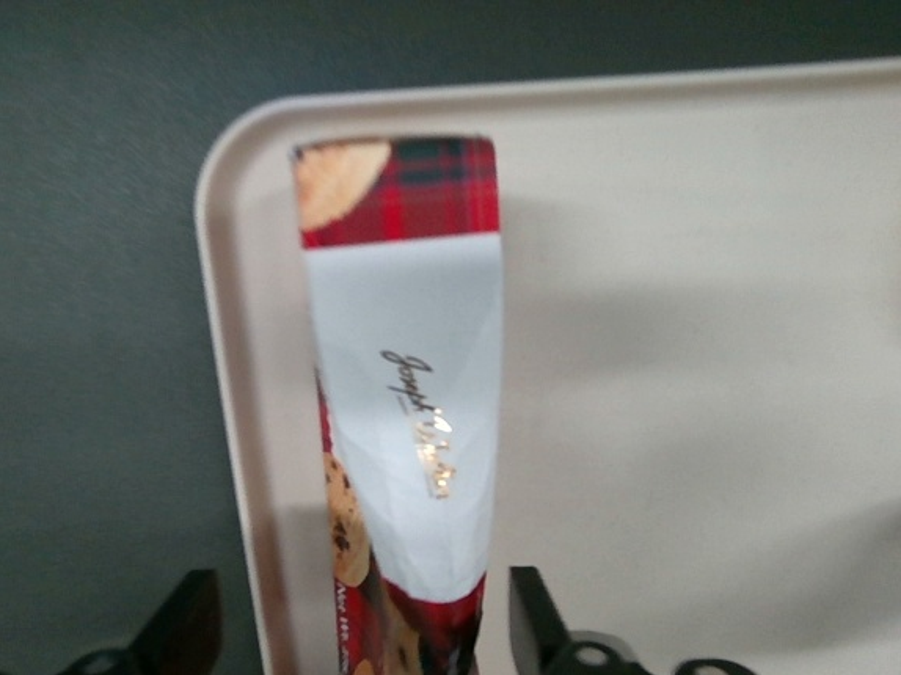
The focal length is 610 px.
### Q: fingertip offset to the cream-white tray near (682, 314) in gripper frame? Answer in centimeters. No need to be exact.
Right: 11 cm, up: 7 cm, forward: 6 cm

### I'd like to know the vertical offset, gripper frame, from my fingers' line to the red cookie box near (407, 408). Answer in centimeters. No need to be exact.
Up: 5 cm

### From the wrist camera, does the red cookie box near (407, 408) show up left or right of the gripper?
Right

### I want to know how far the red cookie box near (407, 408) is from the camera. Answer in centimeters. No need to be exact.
Approximately 12 cm

